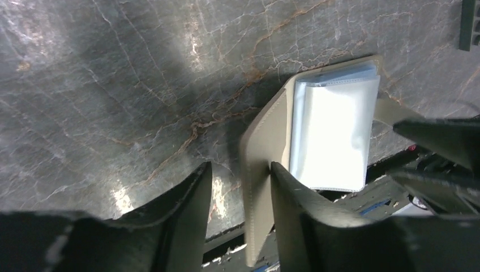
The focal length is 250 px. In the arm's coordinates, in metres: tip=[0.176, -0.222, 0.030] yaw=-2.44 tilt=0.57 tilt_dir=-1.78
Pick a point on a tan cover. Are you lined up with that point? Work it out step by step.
Tan cover: pixel (265, 138)
Where the gripper would land: (240, 167)
Gap right in the image ≈ 0.014 m
Gap up in the image ≈ 0.020 m
Image right, in the arm's axes = (cos(yaw), sin(yaw)) = (cos(-2.44), sin(-2.44)) = (-0.764, -0.645)
Image up, in the arm's axes = (-sin(yaw), cos(yaw)) = (0.645, -0.764)
Move = gap right × image right + gap up × image up = 0.014 × (-0.764, -0.645) + 0.020 × (0.645, -0.764) = (0.002, -0.024) m
Target = tip + move = (0.176, -0.222) + (0.002, -0.024) = (0.178, -0.246) m
Distance to move = √(0.002² + (-0.024)²) = 0.024 m
Lined up (within 0.02 m)? 0.024 ≥ 0.02, so no
